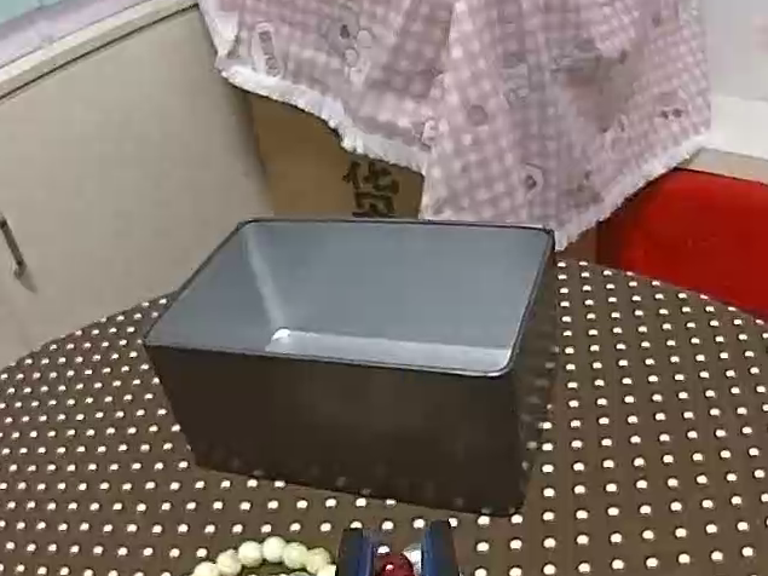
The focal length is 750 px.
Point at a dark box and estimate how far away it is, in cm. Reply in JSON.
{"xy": [380, 360], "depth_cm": 24.5}
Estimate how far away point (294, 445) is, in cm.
28.7
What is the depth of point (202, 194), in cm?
113.3
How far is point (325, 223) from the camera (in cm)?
32.7
